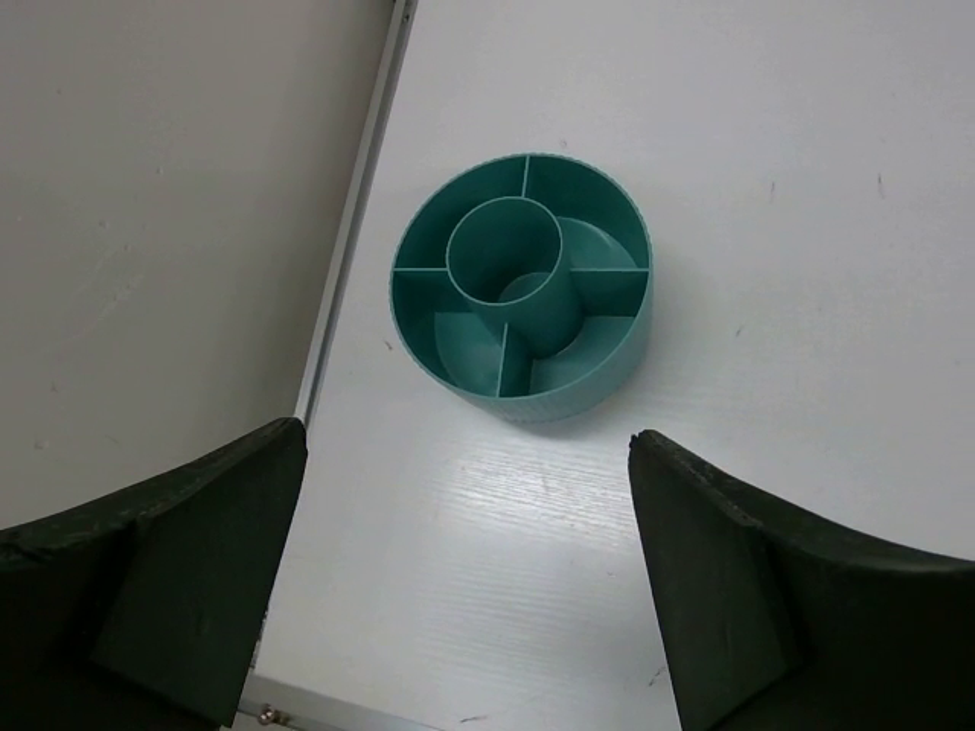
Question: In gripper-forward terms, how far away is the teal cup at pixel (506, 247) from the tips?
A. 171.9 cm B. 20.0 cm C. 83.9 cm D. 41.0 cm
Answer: B

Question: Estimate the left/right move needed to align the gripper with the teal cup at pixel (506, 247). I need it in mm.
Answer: 16 mm to the right.

